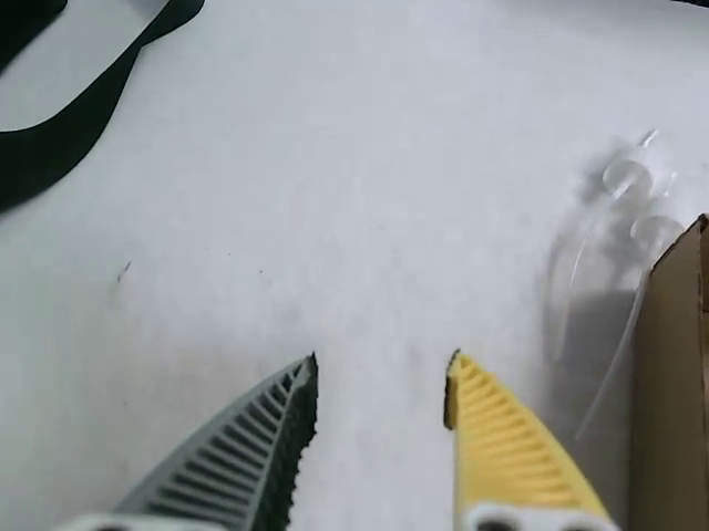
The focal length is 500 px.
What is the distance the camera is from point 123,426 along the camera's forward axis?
190 mm

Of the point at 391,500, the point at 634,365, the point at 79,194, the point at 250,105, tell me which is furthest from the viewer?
the point at 250,105

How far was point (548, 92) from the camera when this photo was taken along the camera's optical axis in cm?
30.9

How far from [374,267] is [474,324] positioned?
5.2 cm

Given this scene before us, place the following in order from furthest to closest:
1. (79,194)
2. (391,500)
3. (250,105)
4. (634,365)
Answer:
(250,105), (79,194), (634,365), (391,500)

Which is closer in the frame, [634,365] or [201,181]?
[634,365]

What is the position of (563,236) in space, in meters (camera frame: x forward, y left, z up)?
(0.246, -0.102, 0.016)

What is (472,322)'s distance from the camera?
0.716 feet

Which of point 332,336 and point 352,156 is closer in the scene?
point 332,336

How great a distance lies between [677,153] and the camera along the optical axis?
28.1 cm

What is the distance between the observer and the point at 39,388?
197 mm

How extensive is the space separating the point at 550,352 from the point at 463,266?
0.176ft

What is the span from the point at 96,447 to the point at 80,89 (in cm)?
21.9

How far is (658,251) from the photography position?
0.794 ft

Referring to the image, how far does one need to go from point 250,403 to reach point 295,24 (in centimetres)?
31.0

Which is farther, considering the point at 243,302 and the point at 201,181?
the point at 201,181

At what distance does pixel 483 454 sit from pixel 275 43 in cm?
31.1

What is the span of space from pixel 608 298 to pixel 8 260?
0.28 metres

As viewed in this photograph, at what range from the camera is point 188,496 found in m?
0.08

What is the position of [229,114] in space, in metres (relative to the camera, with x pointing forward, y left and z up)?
(0.292, 0.073, 0.089)

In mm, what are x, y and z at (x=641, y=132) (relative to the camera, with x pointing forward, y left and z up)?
(290, -166, 79)

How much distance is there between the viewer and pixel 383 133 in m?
0.29

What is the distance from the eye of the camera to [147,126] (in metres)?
0.28
